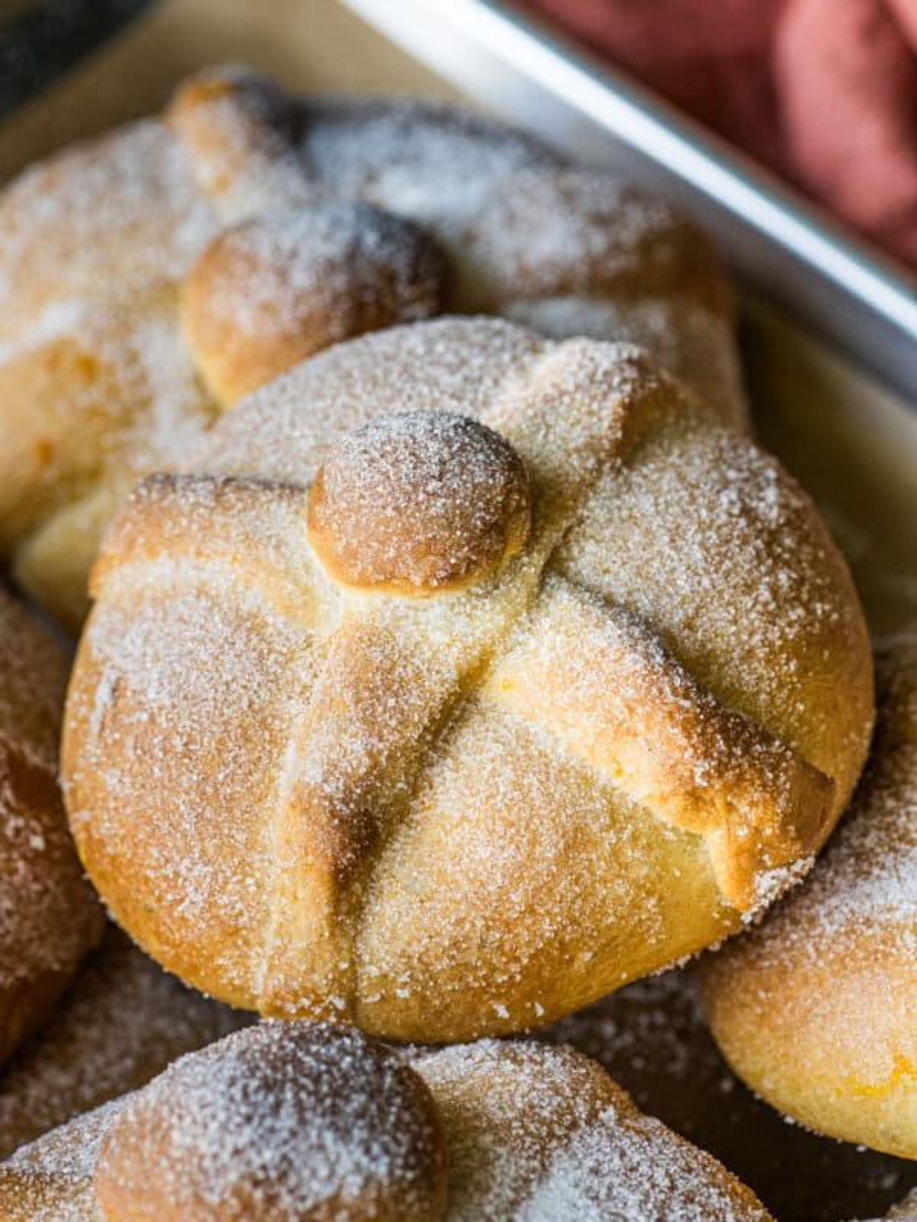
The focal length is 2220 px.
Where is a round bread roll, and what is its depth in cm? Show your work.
Pixel: (462, 692)
Edge pixels: (71, 796), (847, 582)
Size in pixels = sqrt((847 - 71)^2 + (796 - 582)^2) = 805 px
True size: about 10.4 cm
Depth = focal length * true size / size in pixels = 2220 * 10.4 / 805 = 28.7 cm
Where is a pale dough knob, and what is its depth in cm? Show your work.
Pixel: (304, 289)
Edge pixels: (185, 332), (433, 240)
Size in pixels = sqrt((433 - 185)^2 + (332 - 240)^2) = 265 px
True size: about 4.1 cm
Depth = focal length * true size / size in pixels = 2220 * 4.1 / 265 = 34.3 cm
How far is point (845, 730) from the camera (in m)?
0.298
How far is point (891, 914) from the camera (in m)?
0.293
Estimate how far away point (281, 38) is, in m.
0.451
